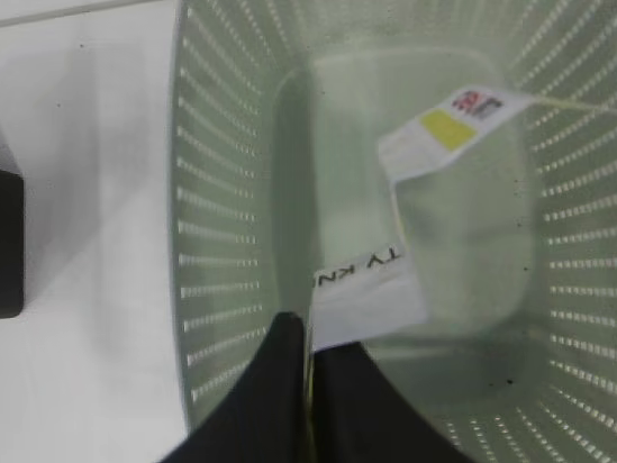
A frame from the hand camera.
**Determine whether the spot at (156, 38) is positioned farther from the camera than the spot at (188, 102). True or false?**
True.

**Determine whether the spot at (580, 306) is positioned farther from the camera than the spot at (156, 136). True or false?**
False.

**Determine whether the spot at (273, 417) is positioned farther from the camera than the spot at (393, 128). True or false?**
False.

